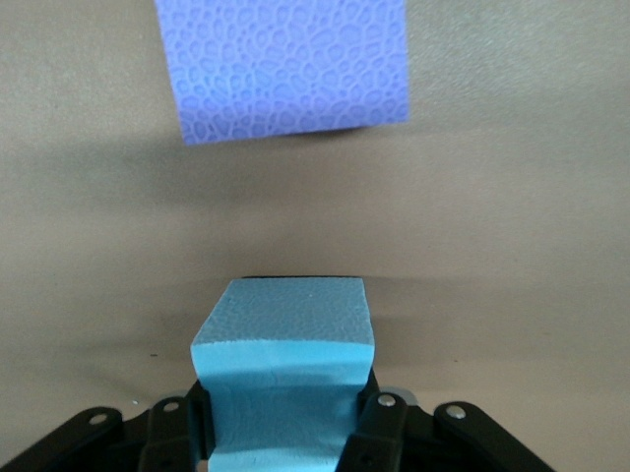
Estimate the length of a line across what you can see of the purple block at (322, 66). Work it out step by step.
True size: about 6.6 cm
Edge pixels: (170, 72), (408, 64)
Apparent size = sqrt((408 - 170)^2 + (72 - 64)^2) = 238 px
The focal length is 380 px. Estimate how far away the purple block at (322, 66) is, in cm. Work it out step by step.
Depth = focal length * true size / apparent size = 380 * 6.6 / 238 = 10.5 cm
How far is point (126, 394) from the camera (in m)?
0.203
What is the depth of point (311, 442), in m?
0.129
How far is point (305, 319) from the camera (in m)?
0.133
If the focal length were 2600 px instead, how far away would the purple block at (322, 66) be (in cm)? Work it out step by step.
Depth = focal length * true size / apparent size = 2600 * 6.6 / 238 = 72.1 cm
